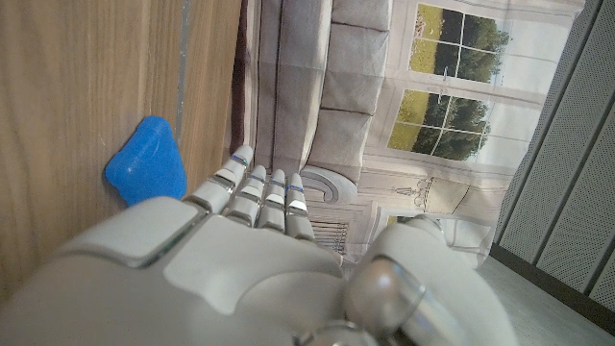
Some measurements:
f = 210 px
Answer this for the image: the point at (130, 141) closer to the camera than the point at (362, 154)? yep
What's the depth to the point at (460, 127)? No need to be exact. roughly 59cm
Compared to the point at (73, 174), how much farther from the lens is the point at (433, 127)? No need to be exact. roughly 41cm
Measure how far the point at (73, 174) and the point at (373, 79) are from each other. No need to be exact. roughly 57cm
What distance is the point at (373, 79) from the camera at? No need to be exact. roughly 55cm
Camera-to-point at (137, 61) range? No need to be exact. roughly 22cm
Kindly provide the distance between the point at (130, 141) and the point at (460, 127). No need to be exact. roughly 71cm
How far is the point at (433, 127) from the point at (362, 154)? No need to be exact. roughly 20cm
